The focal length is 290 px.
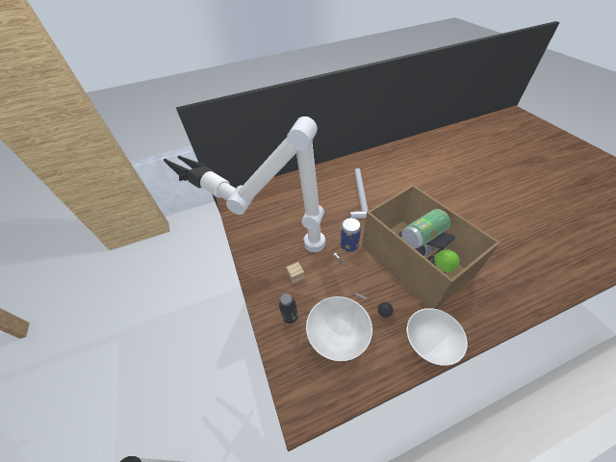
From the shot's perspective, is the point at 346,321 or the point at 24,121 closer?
the point at 346,321

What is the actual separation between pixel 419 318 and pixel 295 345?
0.35 m

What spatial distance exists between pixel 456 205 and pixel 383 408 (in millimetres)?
1015

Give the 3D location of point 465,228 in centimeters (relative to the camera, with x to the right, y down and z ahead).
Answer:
(45.5, -0.7, 82.7)

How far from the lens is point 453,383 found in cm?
142.9

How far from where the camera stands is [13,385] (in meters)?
1.54

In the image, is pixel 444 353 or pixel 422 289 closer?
pixel 444 353

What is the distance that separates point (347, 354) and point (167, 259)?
5.565ft

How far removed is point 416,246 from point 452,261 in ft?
0.34

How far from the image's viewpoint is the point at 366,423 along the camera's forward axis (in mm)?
1343

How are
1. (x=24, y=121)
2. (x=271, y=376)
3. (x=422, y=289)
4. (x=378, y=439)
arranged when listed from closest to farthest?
1. (x=271, y=376)
2. (x=422, y=289)
3. (x=378, y=439)
4. (x=24, y=121)

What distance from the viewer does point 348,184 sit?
1.20 metres

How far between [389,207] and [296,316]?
442 mm

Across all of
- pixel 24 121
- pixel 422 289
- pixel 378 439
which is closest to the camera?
pixel 422 289

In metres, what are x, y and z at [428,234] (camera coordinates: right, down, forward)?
(0.332, 0.009, 0.787)

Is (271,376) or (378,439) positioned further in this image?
(378,439)

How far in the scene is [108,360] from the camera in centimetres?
159.6

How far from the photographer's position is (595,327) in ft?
5.14

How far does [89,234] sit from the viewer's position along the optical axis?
7.309 feet

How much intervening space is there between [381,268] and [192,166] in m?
0.68

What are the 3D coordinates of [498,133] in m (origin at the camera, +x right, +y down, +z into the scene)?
(0.918, -0.472, 1.381)

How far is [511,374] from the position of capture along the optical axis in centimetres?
144.0

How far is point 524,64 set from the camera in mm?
1352
